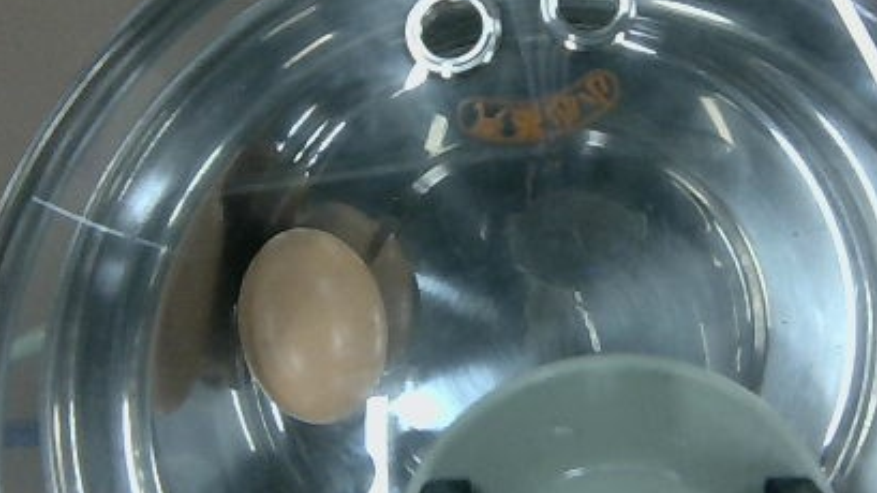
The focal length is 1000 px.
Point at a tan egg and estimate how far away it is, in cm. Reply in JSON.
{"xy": [311, 311], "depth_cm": 26.1}
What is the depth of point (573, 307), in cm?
28.8
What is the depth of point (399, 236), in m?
0.275
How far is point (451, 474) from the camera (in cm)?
15.2
